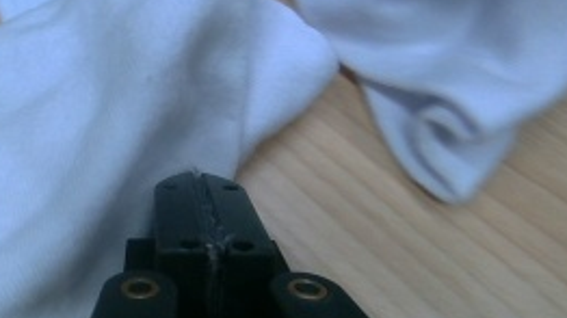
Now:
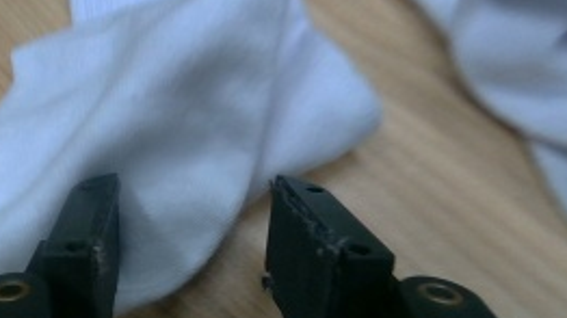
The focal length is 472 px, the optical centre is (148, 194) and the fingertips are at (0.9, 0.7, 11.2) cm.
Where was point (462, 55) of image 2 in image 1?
[302, 2]
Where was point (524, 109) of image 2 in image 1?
[357, 53]
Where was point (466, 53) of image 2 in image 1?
[305, 0]
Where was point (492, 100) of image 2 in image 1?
[335, 47]
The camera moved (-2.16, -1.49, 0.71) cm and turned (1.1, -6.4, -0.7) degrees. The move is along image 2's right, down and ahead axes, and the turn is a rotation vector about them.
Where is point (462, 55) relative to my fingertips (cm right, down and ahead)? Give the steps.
Match in image 1: (302, 2)
Lens distortion: small
Without the rotation = (302, 2) rotated by (-1.1, 6.4, 0.7) degrees = (364, 7)
Shift in x = 364 - 462 = -98 px
Pixels from centre = 364 - 148 = 216 px
Depth = (focal length × move right - pixels from centre × move ahead) / shift = (472 × (-2.16) - 216 × 0.71) / (-98) = (-1019.52 - 153.36) / (-98) = -1172.88 / (-98) = 12.0 cm
Right of the camera = (x - centre x) × depth / focal length = (462 - 148) × 12.0 / 472 = 8.0 cm
Down from the camera = (y - centre y) × depth / focal length = (55 - 194) × 12.0 / 472 = -3.5 cm
Offset = (right, down, depth) - fingertips = (8.0, -3.5, 12.0) - (0.9, 0.7, 11.2) = (7.1, -4.2, 0.8) cm
Between the fingers? no
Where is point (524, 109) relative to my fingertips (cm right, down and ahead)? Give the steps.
Match in image 1: (357, 53)
Lens distortion: small
Without the rotation = (357, 53) rotated by (-1.1, 6.4, 0.7) degrees = (424, 58)
Shift in x = 424 - 524 = -100 px
Pixels from centre = 424 - 148 = 276 px
Depth = (focal length × move right - pixels from centre × move ahead) / shift = (472 × (-2.16) - 276 × 0.71) / (-100) = (-1019.52 - 195.96) / (-100) = -1215.48 / (-100) = 12.2 cm
Right of the camera = (x - centre x) × depth / focal length = (524 - 148) × 12.2 / 472 = 9.7 cm
Down from the camera = (y - centre y) × depth / focal length = (109 - 194) × 12.2 / 472 = -2.2 cm
Offset = (right, down, depth) - fingertips = (9.7, -2.2, 12.2) - (0.9, 0.7, 11.2) = (8.8, -2.9, 1.0) cm
Between the fingers? no
